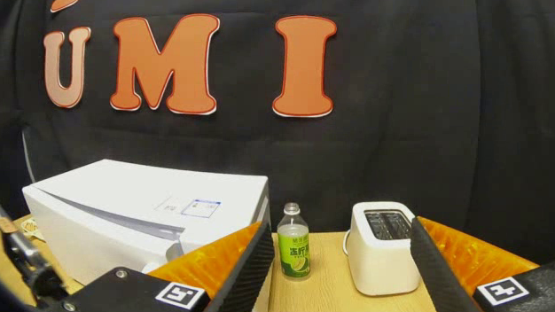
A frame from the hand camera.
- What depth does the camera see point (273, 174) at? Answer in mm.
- The range from the camera to point (273, 174) is 781 millimetres.
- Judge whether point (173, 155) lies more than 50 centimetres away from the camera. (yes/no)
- yes
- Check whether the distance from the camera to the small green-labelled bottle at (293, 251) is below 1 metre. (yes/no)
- yes
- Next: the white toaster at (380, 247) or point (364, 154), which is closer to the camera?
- Between point (364, 154) and the white toaster at (380, 247), the nearer to the camera turns out to be the white toaster at (380, 247).
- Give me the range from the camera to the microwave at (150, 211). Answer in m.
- The range from the camera to the microwave at (150, 211) is 0.39 metres.
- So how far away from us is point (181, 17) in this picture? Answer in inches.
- The range from the camera to point (181, 17) is 27 inches.
